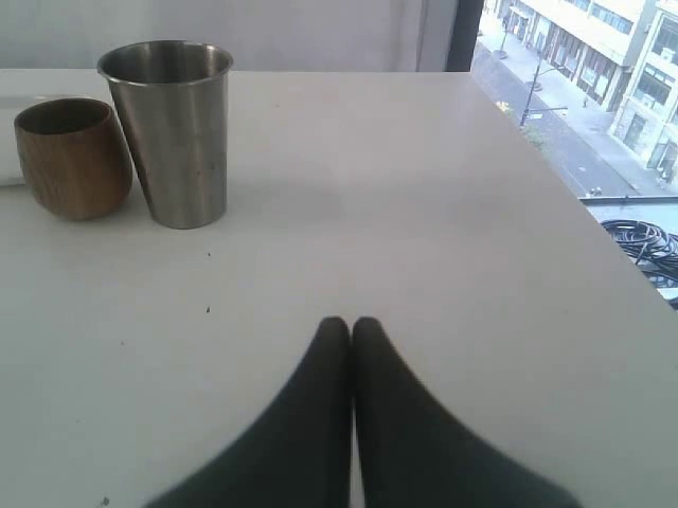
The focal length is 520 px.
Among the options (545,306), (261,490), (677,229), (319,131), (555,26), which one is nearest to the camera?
(261,490)

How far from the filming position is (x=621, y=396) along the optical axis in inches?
12.29

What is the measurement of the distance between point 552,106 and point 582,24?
31.9 centimetres

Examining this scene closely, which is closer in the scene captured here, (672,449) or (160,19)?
(672,449)

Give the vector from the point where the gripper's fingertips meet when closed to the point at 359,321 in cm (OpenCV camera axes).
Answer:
(1.2, 2.5, 21.6)

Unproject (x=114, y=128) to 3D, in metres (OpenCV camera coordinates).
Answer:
(-0.165, -0.076, 0.388)

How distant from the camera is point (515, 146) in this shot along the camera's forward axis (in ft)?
1.94

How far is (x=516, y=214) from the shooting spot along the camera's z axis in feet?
1.55

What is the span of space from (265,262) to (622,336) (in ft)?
0.83

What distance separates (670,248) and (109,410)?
1.81 meters

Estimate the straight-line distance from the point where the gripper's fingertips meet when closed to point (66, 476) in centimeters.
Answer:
20.1

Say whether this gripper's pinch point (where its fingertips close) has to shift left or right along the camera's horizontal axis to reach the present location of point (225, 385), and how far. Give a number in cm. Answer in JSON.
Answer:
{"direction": "left", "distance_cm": 6.6}

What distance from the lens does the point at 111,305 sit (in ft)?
1.13

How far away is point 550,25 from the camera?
2.14 meters

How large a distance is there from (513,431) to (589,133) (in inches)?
80.40

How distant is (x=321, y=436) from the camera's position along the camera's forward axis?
2.78 inches

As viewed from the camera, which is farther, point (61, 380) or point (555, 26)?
point (555, 26)

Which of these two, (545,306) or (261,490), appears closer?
(261,490)

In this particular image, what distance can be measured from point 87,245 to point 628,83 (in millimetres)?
2115

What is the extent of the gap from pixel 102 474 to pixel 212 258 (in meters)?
0.17

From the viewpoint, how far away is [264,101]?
649 mm

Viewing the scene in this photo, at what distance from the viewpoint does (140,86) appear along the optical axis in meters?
0.32

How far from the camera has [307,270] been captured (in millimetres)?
387

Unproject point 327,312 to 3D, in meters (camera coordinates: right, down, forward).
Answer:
(-0.007, 0.055, 0.351)

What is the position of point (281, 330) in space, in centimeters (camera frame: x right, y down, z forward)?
(-3.6, 6.4, 33.5)

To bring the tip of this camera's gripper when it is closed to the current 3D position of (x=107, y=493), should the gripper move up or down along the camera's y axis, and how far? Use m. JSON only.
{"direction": "down", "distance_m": 0.088}

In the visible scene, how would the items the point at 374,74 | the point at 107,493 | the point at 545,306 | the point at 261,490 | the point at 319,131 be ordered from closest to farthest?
the point at 261,490, the point at 107,493, the point at 545,306, the point at 319,131, the point at 374,74
